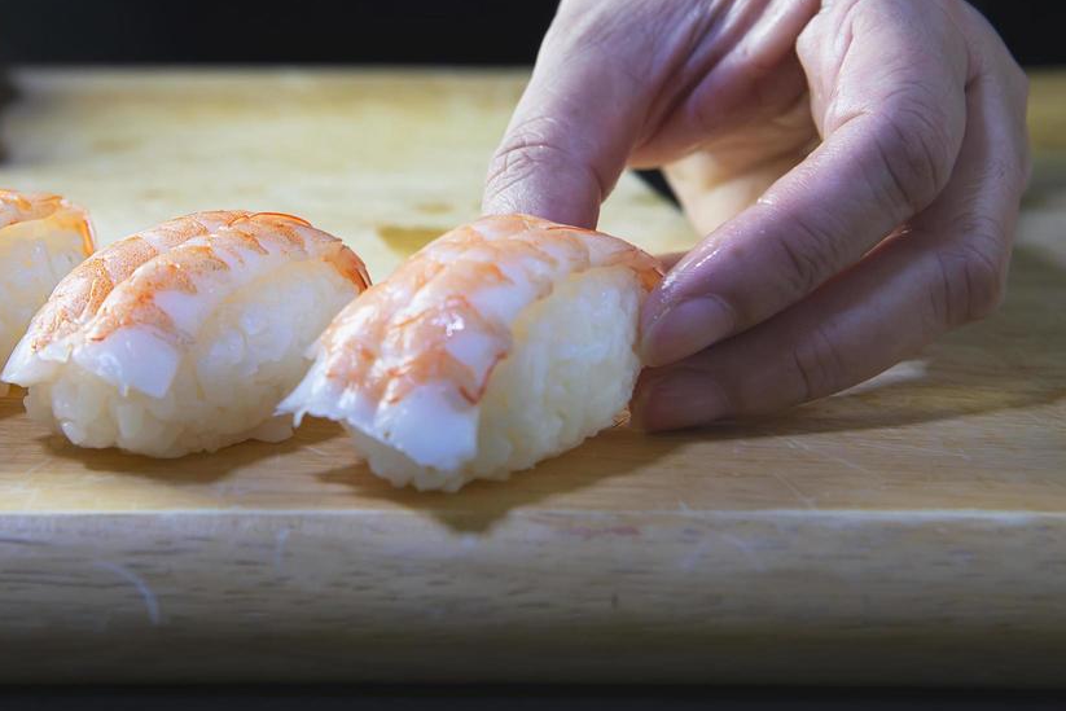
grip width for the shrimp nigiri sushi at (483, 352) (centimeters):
3.7
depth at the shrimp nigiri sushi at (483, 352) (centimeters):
35.7
